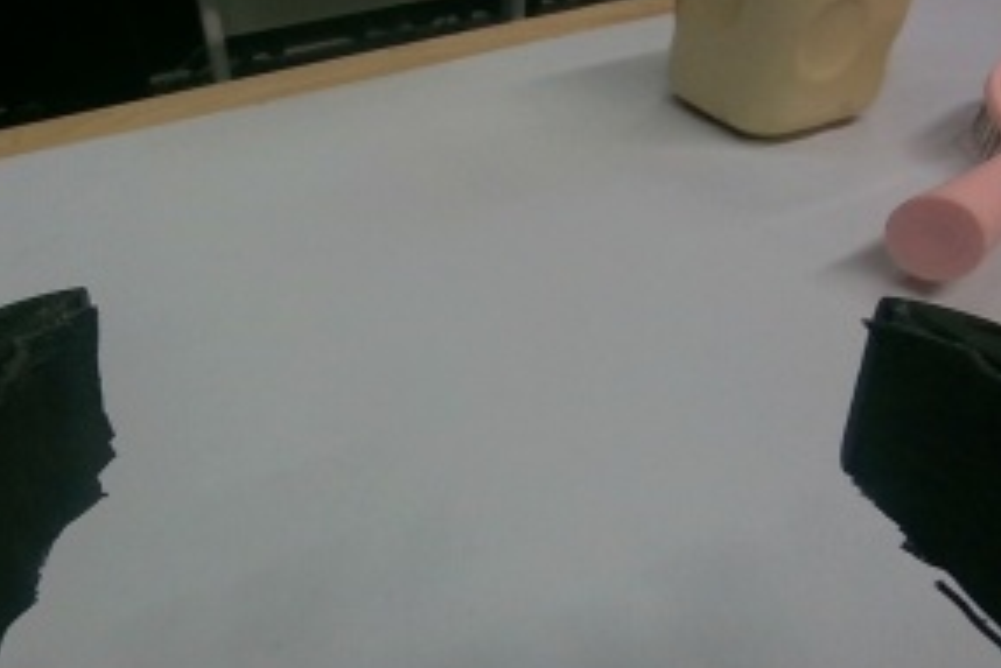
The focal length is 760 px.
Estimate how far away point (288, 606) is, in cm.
18.5
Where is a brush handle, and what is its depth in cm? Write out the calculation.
Position in the image: (946, 229)
Edges: (958, 179), (993, 247)
Size in the image = sqrt((993 - 958)^2 + (247 - 179)^2) = 76 px
Actual size: about 2.6 cm
Distance = focal length * actual size / size in the image = 760 * 2.6 / 76 = 26.0 cm
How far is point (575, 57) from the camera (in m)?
0.465
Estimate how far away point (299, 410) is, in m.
0.238
